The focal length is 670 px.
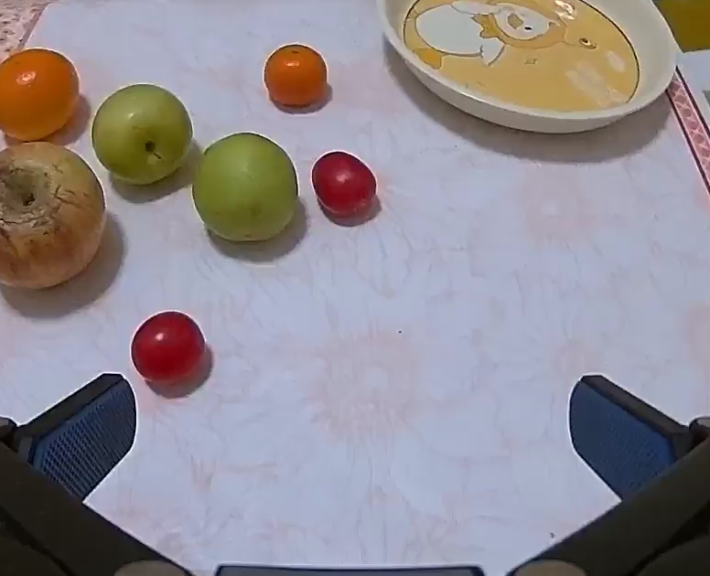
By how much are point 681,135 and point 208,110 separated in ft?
0.981

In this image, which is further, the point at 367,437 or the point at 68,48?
the point at 68,48

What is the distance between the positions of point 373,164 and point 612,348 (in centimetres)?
16.4

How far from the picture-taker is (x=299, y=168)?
14.72 inches

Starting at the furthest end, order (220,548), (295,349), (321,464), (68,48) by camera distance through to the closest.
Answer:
(68,48), (295,349), (321,464), (220,548)

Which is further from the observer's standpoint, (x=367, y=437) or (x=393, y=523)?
(x=367, y=437)

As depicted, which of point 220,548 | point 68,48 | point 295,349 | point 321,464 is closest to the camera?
point 220,548

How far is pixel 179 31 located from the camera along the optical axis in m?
0.439

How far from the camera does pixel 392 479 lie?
282 millimetres

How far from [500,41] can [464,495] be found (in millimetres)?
300

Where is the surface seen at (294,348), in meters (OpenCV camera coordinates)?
(-0.028, 0.028, 0.315)

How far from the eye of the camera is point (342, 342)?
1.041 feet

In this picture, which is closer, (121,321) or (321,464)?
(321,464)

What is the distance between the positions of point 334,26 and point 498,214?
0.607 feet

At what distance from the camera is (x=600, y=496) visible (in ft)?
0.910

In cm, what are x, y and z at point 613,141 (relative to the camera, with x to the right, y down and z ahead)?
(15.9, -8.8, 39.1)

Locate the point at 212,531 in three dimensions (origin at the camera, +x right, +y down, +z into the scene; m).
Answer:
(-0.058, 0.102, 0.266)

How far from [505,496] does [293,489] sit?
9.0 cm

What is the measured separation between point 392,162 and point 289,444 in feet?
0.564

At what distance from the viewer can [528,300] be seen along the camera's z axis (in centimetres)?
33.1

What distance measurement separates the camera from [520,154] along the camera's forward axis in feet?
1.260

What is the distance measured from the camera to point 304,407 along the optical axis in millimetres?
300

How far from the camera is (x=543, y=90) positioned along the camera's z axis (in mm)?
406
